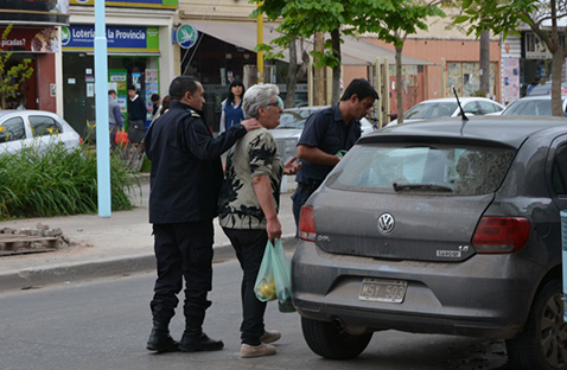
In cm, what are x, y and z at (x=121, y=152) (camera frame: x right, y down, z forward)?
(-278, -56, 1918)

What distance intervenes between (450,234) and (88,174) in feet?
36.2

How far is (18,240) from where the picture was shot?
12.8 meters

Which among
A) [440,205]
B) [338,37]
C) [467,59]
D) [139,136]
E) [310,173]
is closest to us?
[440,205]

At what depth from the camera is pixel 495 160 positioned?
6826mm

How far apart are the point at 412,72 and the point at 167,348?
38.4m

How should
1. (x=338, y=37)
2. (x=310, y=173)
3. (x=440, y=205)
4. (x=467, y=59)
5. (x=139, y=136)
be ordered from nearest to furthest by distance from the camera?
1. (x=440, y=205)
2. (x=310, y=173)
3. (x=338, y=37)
4. (x=139, y=136)
5. (x=467, y=59)

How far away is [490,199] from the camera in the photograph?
662cm

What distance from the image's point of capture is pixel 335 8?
67.9 feet

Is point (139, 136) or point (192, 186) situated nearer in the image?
point (192, 186)

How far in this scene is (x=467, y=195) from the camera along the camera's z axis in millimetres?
6698

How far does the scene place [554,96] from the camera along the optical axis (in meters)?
24.9

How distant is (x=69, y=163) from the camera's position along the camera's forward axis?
55.4 ft

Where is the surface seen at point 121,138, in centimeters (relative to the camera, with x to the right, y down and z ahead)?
(-298, -86, 2055)

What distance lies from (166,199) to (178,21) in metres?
26.6

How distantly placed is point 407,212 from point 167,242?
197 centimetres

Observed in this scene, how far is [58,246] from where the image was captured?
13.1 metres

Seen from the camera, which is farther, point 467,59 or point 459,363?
point 467,59

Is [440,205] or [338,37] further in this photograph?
[338,37]

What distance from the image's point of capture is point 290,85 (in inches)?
1255

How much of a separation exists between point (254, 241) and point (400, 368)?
131 centimetres

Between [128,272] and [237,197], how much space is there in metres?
4.94

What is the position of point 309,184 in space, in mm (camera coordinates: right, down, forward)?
(209, -5, 9145)
